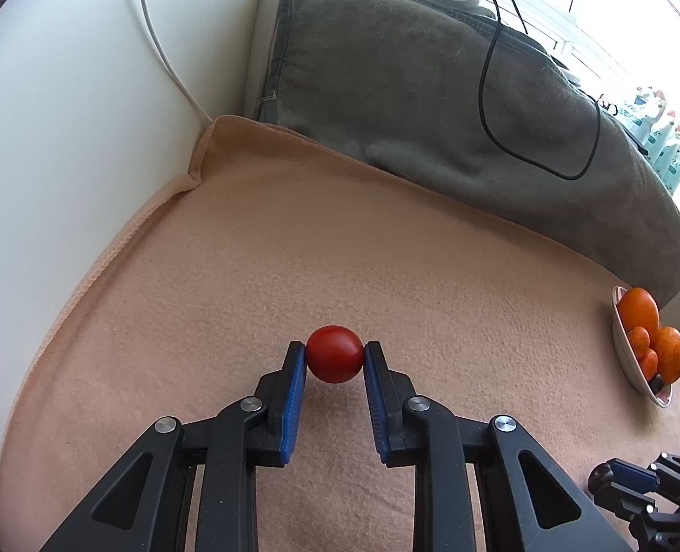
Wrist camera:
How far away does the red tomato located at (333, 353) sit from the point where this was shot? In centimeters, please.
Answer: Around 11.2 cm
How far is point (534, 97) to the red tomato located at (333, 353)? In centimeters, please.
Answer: Around 27.1 cm
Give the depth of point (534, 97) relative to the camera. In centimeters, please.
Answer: Around 17.6 cm
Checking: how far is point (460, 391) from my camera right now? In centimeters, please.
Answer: Around 14.4 cm
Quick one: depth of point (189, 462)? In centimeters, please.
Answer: Around 6.2 cm
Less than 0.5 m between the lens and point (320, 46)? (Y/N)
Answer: Y
